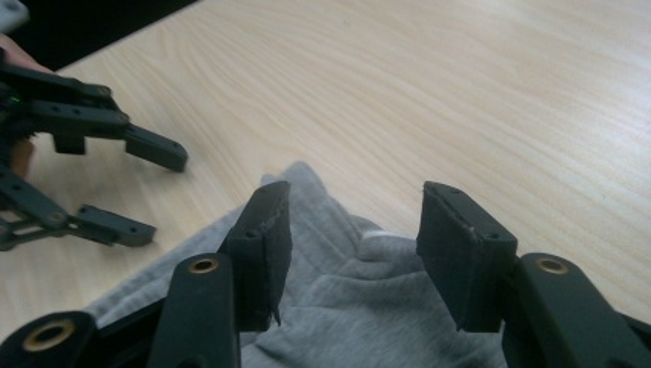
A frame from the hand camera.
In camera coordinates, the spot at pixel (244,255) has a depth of 3 inches.
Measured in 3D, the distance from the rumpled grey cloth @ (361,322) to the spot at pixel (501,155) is 5 inches.
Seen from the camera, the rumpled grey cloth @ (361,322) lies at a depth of 6 inches.
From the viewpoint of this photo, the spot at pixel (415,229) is 7 inches away.
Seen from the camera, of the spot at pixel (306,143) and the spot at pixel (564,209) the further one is the spot at pixel (306,143).
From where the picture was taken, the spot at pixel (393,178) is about 8 inches away.
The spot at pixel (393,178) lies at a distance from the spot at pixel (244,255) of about 6 inches.
